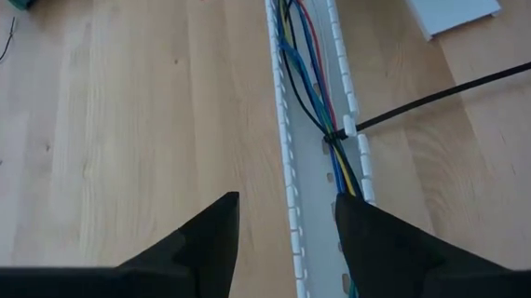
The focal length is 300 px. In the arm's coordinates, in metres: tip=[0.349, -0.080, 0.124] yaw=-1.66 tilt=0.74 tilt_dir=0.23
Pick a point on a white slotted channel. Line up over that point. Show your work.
White slotted channel: pixel (288, 169)
Spot straight below the gripper: (323, 234)
Offset right in the picture ≈ -0.015 m
Offset up in the picture ≈ 0.038 m
Picture right, in the arm's axes = (cos(yaw), sin(yaw)) = (cos(-1.66), sin(-1.66)) = (-0.089, -0.996)
Picture up, in the arm's axes = (-sin(yaw), cos(yaw)) = (0.996, -0.089)
Move = offset right · picture right + offset up · picture up = -0.015 · (-0.089, -0.996) + 0.038 · (0.996, -0.089) = (0.039, 0.012) m
Goal = tip + move = (0.349, -0.080) + (0.039, 0.012) = (0.388, -0.068) m
Length of the move = √(0.039² + 0.012²) = 0.041 m
Lined up before the move (within 0.02 m)? 0.041 ≥ 0.02, so no
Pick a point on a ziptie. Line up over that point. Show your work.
Ziptie: pixel (447, 93)
Spot straight below the gripper: (323, 234)
Offset right in the picture ≈ 0.097 m
Offset up in the picture ≈ 0.096 m
Picture right, in the arm's axes = (cos(yaw), sin(yaw)) = (cos(-1.66), sin(-1.66)) = (-0.089, -0.996)
Picture up, in the arm's axes = (-sin(yaw), cos(yaw)) = (0.996, -0.089)
Move = offset right · picture right + offset up · picture up = 0.097 · (-0.089, -0.996) + 0.096 · (0.996, -0.089) = (0.087, -0.105) m
Goal = tip + move = (0.349, -0.080) + (0.087, -0.105) = (0.436, -0.185) m
Length of the move = √(0.087² + (-0.105)²) = 0.136 m
Lined up before the move (within 0.02 m)? 0.136 ≥ 0.02, so no
